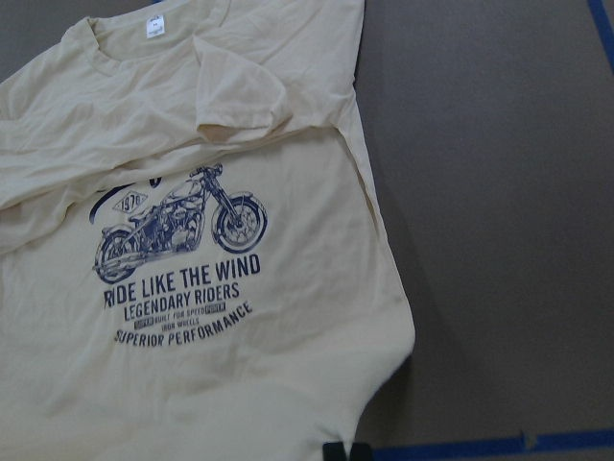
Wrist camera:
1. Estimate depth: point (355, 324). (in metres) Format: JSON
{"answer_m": 0.338}
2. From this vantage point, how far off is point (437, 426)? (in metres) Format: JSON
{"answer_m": 0.307}
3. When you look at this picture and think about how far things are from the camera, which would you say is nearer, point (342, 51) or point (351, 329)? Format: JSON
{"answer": "point (351, 329)"}
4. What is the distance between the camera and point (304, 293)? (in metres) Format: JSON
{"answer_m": 0.354}
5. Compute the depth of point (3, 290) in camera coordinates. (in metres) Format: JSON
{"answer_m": 0.440}
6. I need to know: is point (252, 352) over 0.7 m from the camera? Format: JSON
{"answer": false}
